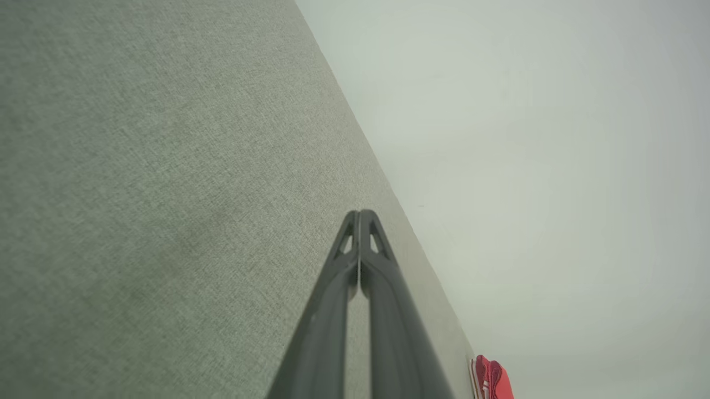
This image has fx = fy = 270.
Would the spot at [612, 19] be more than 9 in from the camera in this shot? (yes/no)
Yes
